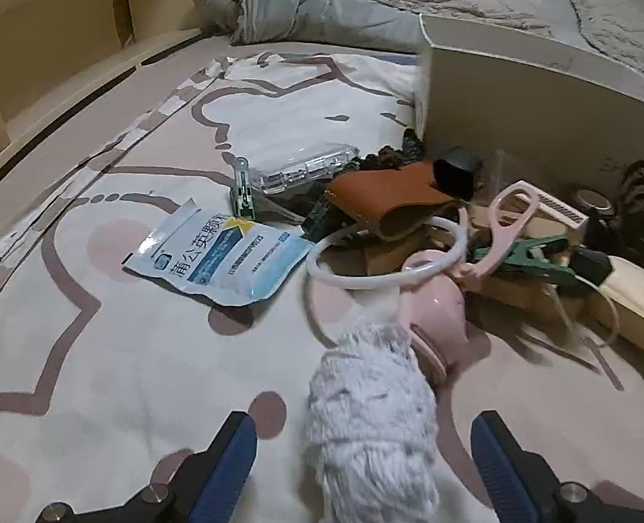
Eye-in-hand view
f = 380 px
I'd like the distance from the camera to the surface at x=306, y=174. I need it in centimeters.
23.4cm or so.

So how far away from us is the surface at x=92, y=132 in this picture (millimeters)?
404mm or so.

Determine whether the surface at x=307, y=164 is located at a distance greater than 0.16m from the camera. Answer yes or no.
Yes.

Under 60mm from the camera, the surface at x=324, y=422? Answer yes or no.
No.

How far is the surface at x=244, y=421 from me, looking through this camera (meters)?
Around 0.108m.

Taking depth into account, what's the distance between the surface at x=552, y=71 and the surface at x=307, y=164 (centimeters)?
They're about 17.9cm apart.

